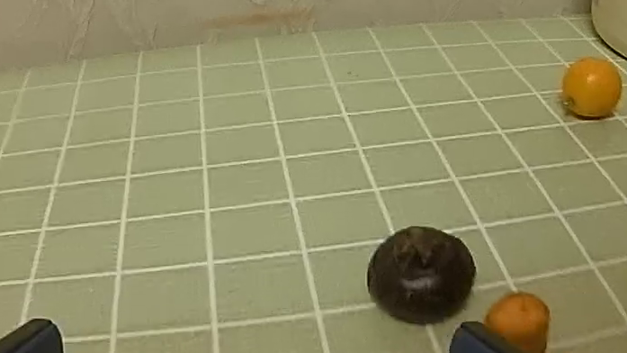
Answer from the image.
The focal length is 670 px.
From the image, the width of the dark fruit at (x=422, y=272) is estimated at 3.7 cm.
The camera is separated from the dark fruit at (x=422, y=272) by 22.4 cm.
